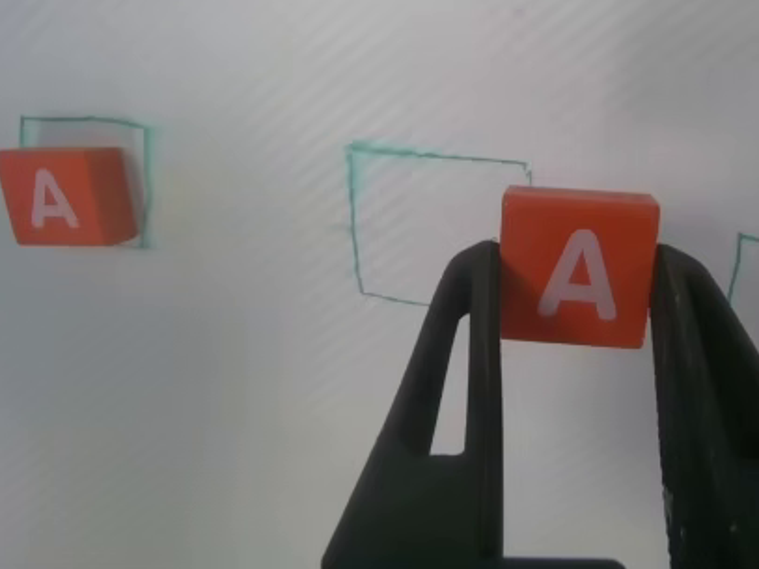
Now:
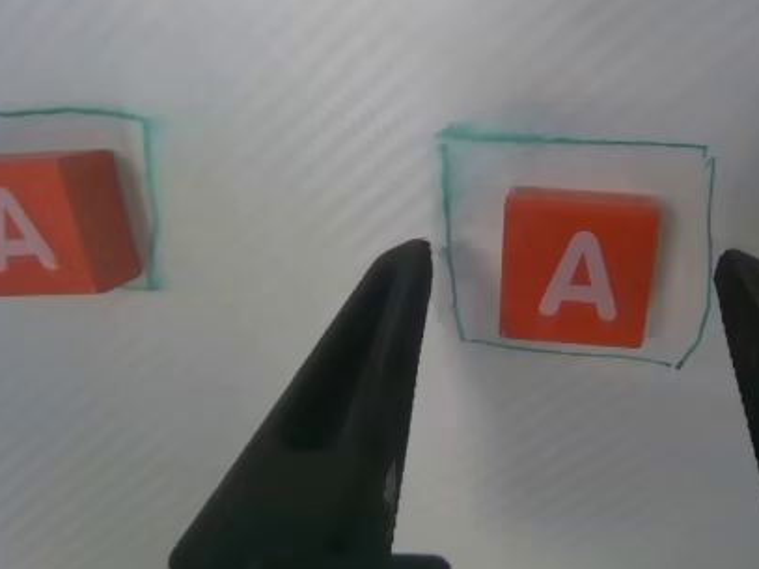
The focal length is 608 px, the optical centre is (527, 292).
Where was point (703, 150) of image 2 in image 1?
[524, 165]
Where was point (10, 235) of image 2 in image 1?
[47, 203]
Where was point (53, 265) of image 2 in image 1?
[75, 225]
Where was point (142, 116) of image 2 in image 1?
[145, 125]
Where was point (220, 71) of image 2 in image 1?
[200, 98]
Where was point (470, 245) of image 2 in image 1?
[368, 225]
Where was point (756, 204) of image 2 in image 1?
hidden
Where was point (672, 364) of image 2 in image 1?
hidden
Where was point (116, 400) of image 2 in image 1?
[111, 330]
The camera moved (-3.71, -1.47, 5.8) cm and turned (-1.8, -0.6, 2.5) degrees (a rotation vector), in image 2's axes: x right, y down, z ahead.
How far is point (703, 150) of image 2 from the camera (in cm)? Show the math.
Same point in image 1: (524, 165)
Lens distortion: small
With the camera's turn undone = (524, 165) rotated by (1.8, 0.6, -2.5) degrees = (524, 145)
Shift in x = 524 − 703 = -179 px
Pixels from centre = 524 − 527 = -3 px
Depth = (focal length × move right − pixels from centre × move ahead) ÷ shift = (608 × (-3.71) − (-3) × 5.8) ÷ (-179) = (-2255.68 − (-17.4)) ÷ (-179) = -2238.28 ÷ (-179) = 12.5 cm
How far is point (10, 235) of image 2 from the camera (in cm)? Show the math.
Same point in image 1: (47, 203)
Lens distortion: too large to triangulate
Depth by eye ≈ 12.6 cm
